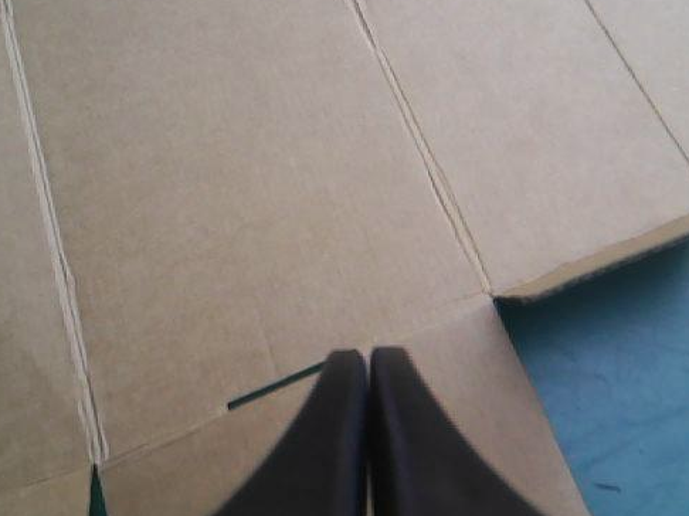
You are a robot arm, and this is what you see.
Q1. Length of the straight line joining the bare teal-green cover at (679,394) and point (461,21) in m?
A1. approximately 0.190 metres

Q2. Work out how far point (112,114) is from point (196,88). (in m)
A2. approximately 0.044 metres

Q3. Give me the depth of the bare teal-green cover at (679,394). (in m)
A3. approximately 0.275 metres

